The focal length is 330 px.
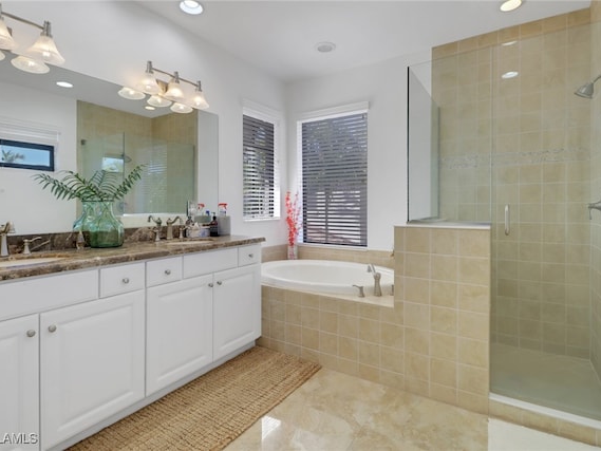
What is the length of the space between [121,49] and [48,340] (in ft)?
6.19

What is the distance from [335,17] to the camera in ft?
8.20

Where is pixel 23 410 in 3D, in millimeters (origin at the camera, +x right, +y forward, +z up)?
(-1112, 1339, -743)

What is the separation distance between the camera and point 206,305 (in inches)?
85.0

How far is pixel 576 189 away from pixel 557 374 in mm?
1212

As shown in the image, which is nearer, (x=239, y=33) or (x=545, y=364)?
(x=545, y=364)

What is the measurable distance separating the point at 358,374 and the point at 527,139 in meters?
2.07

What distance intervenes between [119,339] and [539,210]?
9.36 ft

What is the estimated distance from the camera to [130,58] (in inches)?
90.8

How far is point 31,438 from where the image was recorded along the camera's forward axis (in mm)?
1369

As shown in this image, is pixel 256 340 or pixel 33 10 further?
pixel 256 340

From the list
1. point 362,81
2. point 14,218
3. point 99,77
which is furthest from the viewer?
point 362,81

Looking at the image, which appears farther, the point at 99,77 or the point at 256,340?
the point at 256,340

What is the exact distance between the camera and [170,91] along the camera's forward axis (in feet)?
8.18

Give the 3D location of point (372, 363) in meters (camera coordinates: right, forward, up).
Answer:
(0.48, 2.23, -0.93)

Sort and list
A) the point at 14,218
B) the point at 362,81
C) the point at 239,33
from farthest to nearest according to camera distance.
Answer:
the point at 362,81 → the point at 239,33 → the point at 14,218

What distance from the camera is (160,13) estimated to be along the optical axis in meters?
2.43

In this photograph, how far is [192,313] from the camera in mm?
2068

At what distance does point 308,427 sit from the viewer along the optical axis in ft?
5.75

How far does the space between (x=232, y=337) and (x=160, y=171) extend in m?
1.38

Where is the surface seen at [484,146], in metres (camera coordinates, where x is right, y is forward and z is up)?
(1.29, 2.32, 0.56)

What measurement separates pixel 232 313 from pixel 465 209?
5.78 feet

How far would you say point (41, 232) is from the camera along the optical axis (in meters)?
1.92
